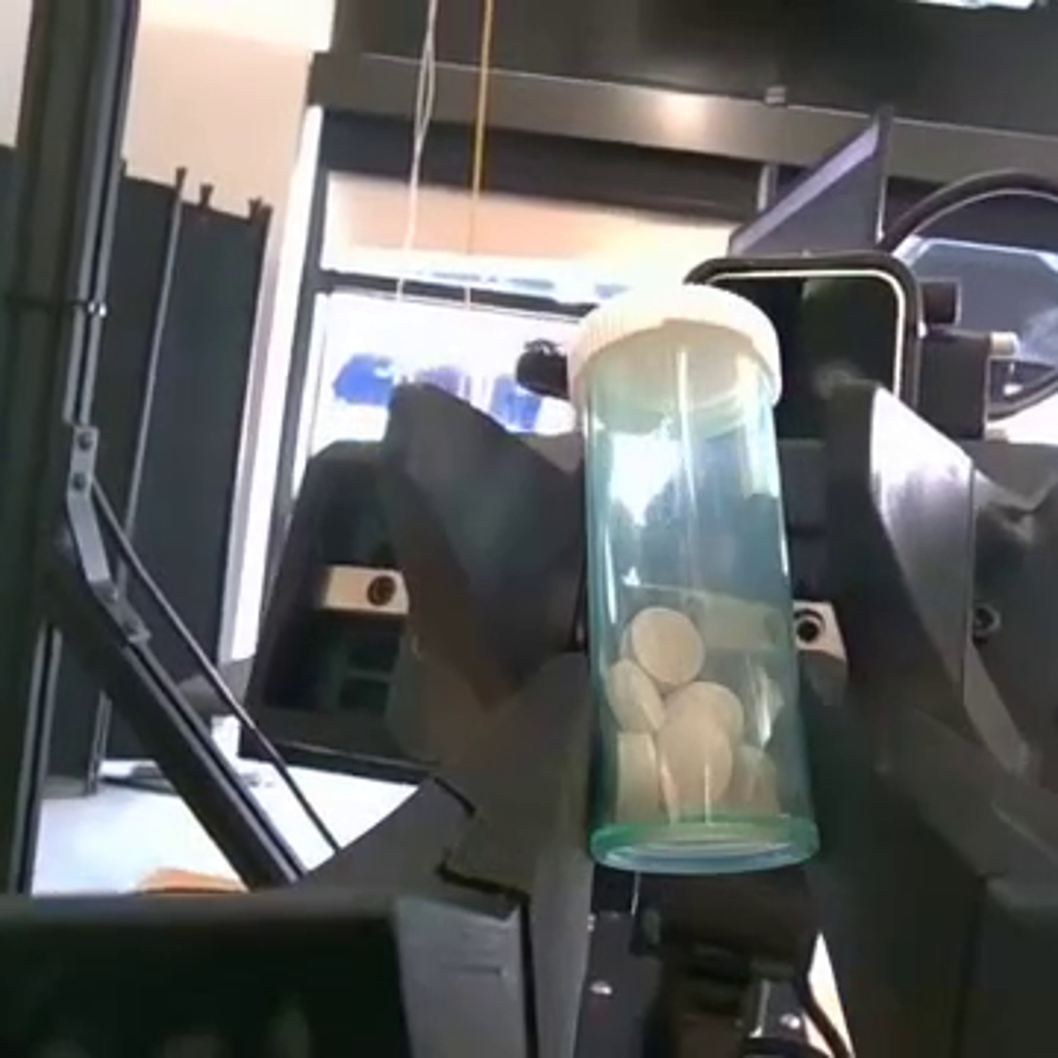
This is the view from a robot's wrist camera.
The actual length of the teal bottle at [683, 601] is close to 62 mm.
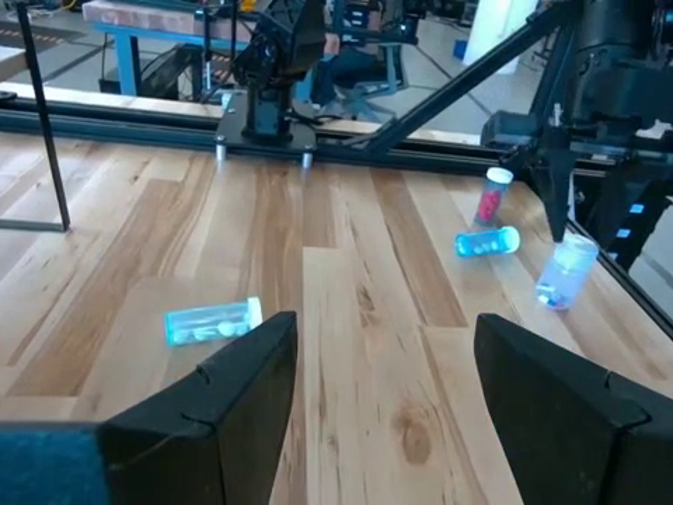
The actual length of the upright bottle at [564, 271] is close to 68 mm.
